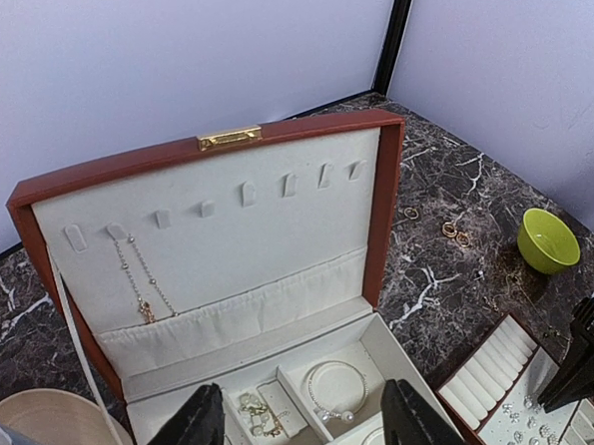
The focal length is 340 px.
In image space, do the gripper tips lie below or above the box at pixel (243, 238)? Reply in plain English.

The gripper tips appear below the box at pixel (243, 238) in the picture.

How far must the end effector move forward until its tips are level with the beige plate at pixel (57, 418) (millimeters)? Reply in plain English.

The fingertips would come level with the beige plate at pixel (57, 418) after a forward move of 64 millimeters.

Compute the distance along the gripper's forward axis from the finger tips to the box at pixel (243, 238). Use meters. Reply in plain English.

To be level with the box at pixel (243, 238), the gripper must still advance 0.13 meters.

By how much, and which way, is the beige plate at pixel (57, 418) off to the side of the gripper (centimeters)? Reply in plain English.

The off-center distance of the beige plate at pixel (57, 418) from the gripper centerline is 22 centimeters left.

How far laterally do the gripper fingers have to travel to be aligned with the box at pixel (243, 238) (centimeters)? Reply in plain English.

The TCP must translate sideways to align with the box at pixel (243, 238), by 4 centimeters left.

